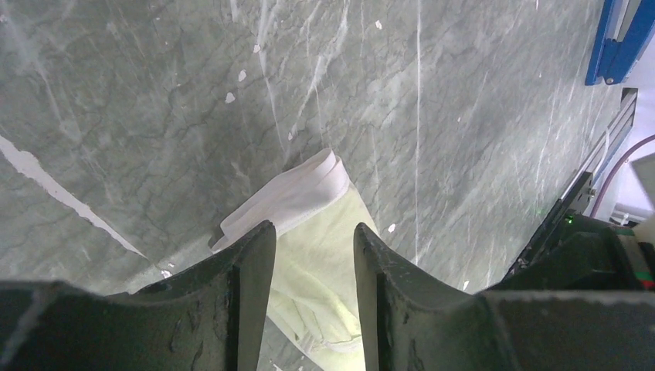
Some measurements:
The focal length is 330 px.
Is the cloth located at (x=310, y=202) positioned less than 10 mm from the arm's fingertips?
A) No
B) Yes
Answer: A
